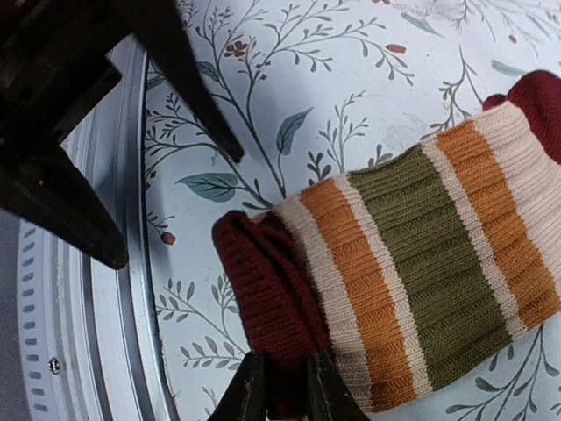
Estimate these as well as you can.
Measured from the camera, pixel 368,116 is 13.1 cm away.
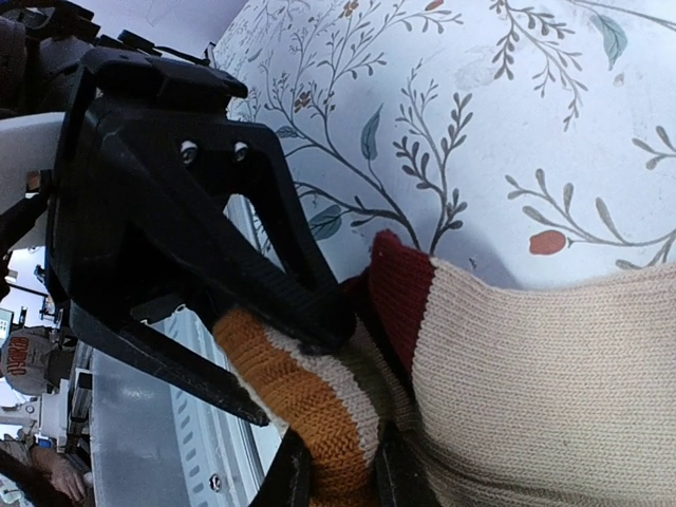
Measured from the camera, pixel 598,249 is 7.5 cm away.
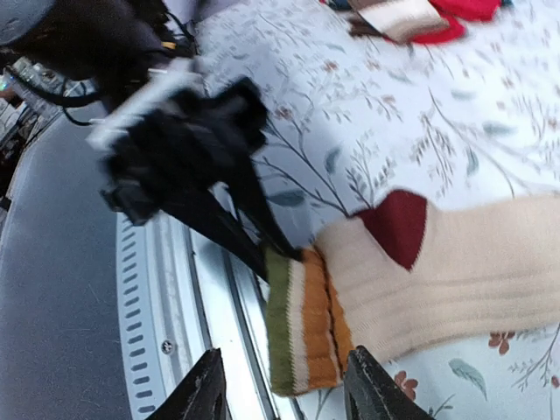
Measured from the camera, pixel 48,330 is 24.0 cm away.
